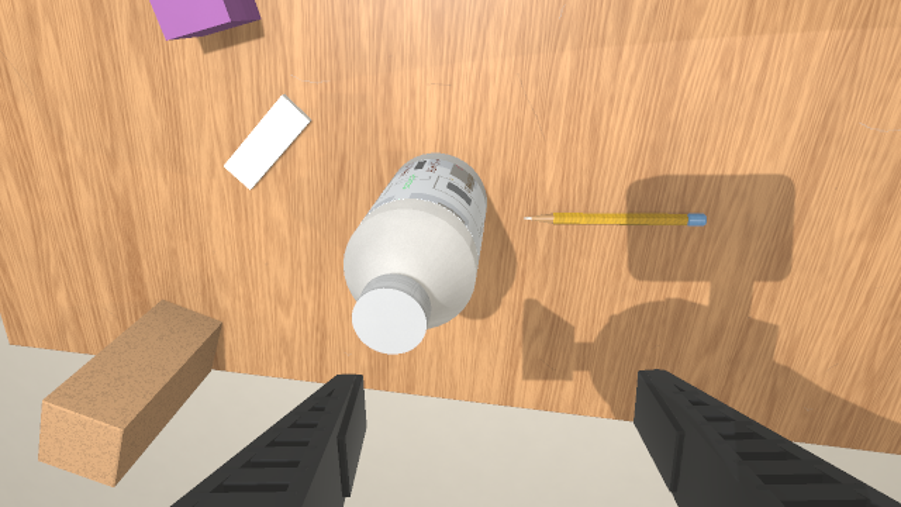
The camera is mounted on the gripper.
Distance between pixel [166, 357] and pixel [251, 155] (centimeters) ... 14 cm
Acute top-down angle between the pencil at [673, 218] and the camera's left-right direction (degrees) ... 2°
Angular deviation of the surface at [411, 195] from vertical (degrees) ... 0°
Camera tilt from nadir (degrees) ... 25°
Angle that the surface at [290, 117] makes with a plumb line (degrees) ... 89°
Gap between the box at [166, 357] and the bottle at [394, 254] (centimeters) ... 15 cm
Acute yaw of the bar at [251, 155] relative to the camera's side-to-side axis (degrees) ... 45°
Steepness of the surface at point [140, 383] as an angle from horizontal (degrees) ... 90°
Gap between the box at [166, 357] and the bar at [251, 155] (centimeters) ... 11 cm
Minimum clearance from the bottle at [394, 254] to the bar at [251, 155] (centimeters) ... 6 cm
